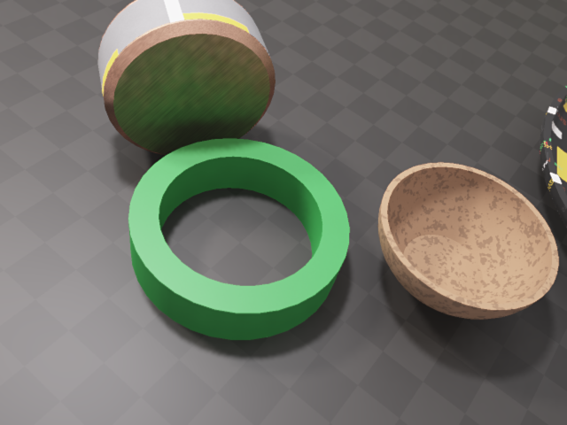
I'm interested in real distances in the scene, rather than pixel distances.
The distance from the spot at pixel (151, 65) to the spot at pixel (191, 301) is 0.11 m.
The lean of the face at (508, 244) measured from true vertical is 34°.
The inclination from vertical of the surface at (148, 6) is 65°.
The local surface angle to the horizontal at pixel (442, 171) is 82°.
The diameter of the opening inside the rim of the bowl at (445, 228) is 0.08 m.
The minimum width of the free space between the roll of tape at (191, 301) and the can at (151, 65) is 0.01 m.
